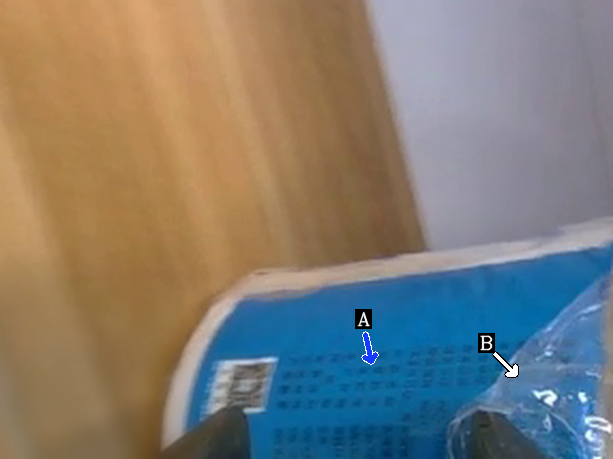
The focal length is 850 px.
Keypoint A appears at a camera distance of 166 millimeters.
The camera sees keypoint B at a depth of 148 millimeters.
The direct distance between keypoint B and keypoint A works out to 31 millimeters.
